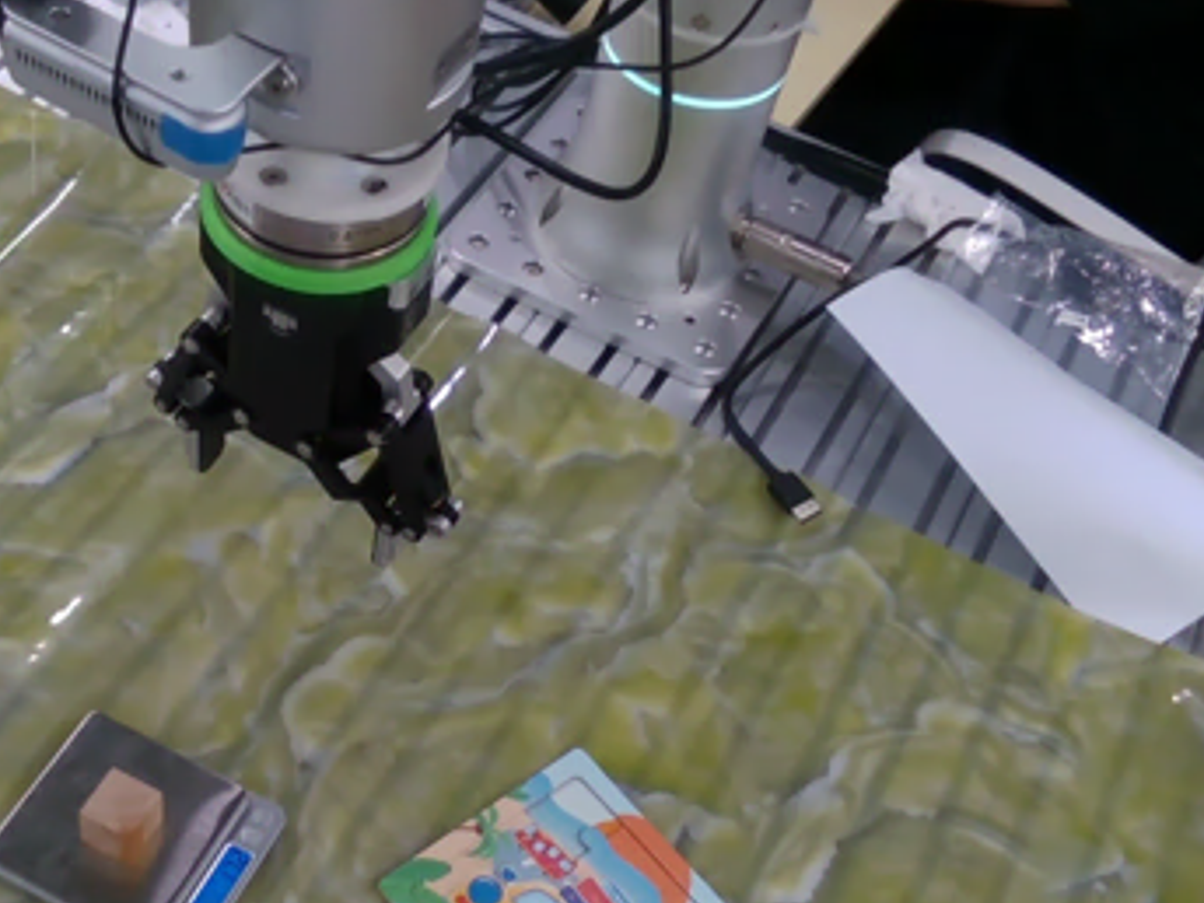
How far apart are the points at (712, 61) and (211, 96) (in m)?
0.553
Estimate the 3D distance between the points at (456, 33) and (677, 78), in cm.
54.6
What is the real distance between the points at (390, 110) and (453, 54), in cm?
2.7
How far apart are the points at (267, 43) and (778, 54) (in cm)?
60.3
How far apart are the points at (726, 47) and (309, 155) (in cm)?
54.7
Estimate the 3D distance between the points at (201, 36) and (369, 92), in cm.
6.1
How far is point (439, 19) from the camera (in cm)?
49.0
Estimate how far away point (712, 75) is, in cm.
99.9
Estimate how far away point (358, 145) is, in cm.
51.7
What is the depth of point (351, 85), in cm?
49.7
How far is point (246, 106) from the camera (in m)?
0.515
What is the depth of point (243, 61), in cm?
50.2
